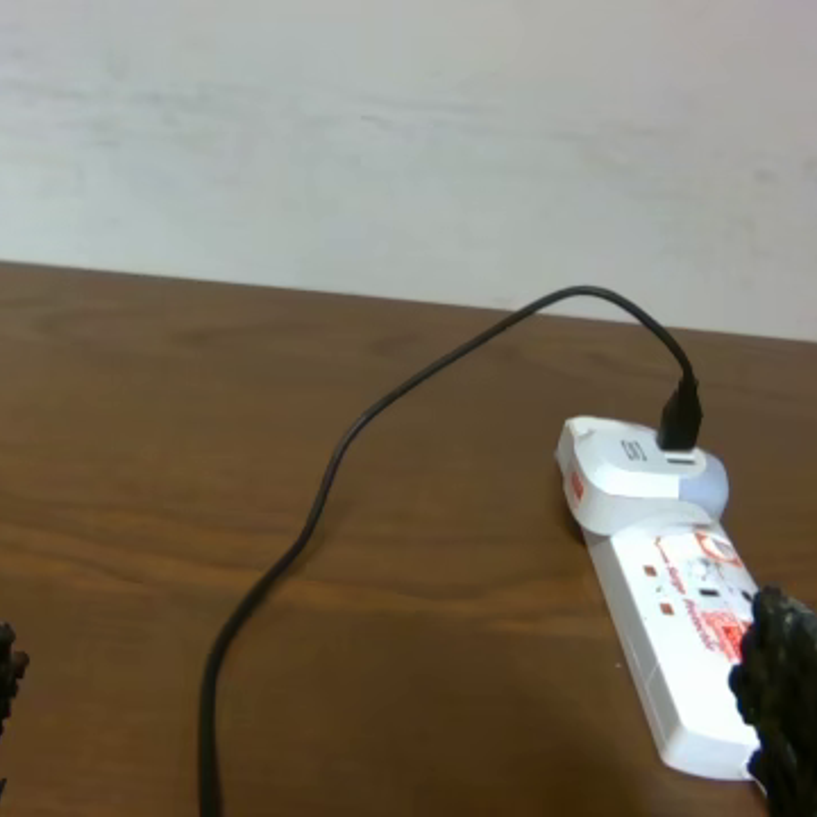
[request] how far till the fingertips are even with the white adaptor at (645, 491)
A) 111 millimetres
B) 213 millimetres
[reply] B) 213 millimetres
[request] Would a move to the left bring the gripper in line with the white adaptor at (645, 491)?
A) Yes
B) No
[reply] B) No
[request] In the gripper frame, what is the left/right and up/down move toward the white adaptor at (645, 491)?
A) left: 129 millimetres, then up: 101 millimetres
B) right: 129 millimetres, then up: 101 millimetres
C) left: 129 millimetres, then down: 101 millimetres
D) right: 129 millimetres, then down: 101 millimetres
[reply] D) right: 129 millimetres, then down: 101 millimetres
